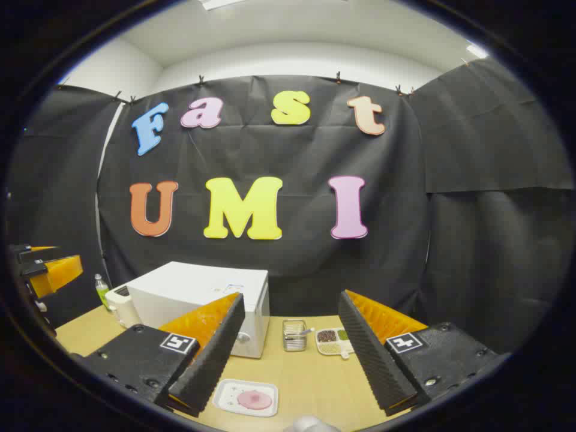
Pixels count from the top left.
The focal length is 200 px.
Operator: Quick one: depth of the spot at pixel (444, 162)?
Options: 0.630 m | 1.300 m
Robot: 0.630 m
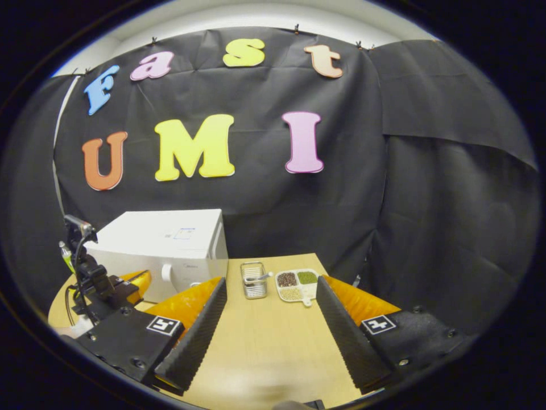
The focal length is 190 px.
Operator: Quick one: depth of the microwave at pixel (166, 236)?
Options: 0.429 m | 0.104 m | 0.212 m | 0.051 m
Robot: 0.429 m
